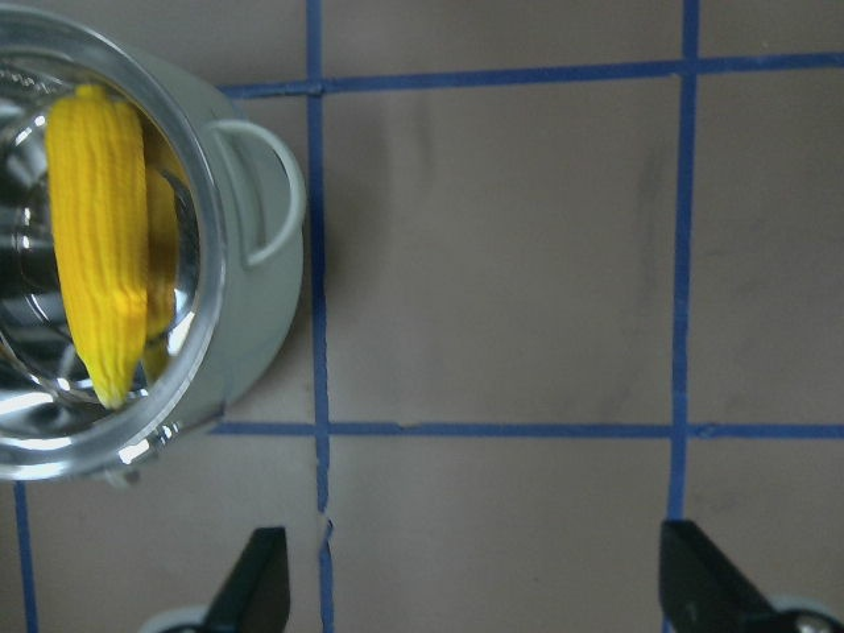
Question: how much further does the gripper need to advance to be level with the pot near column 249, row 330
Answer in cm.
Answer: 18 centimeters

Question: How much lateral travel brings the tool tip in line with the pot near column 249, row 330, in cm?
Answer: 11 centimeters to the left

Question: gripper cam: up or down to line up with the pot near column 249, row 330?
Answer: up

